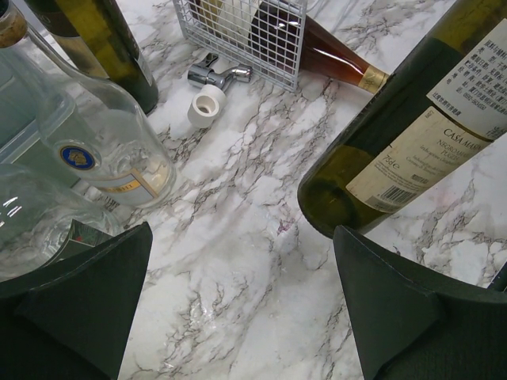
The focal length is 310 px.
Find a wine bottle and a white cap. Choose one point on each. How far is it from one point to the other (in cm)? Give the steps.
Wine bottle: pixel (439, 110), depth ≈ 16.7 cm
White cap: pixel (208, 103), depth ≈ 38.9 cm
Offset in the image plane ≈ 17.3 cm
Depth offset = 38.9 - 16.7 = 22.2 cm
Distance = √(offset in the image plane² + depth offset²) = √(17.3² + 22.2²) = 28.1 cm
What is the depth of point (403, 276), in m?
0.084
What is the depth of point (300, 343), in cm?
32.9
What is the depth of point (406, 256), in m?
0.356
